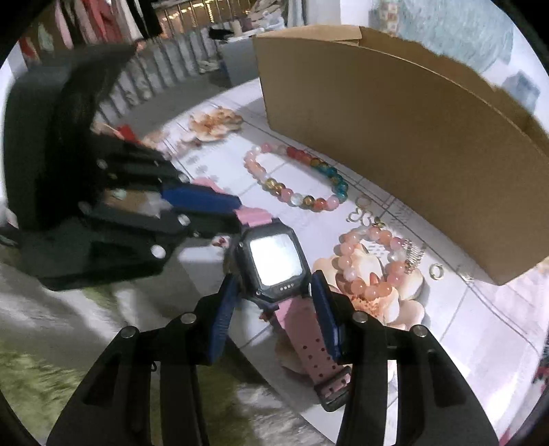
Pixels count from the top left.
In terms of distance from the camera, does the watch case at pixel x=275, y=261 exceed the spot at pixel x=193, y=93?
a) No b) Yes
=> a
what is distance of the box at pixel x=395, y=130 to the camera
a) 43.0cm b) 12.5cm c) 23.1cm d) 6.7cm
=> b
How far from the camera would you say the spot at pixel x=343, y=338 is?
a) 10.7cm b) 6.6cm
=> b
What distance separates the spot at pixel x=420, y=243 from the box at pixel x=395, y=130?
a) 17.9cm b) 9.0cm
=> b
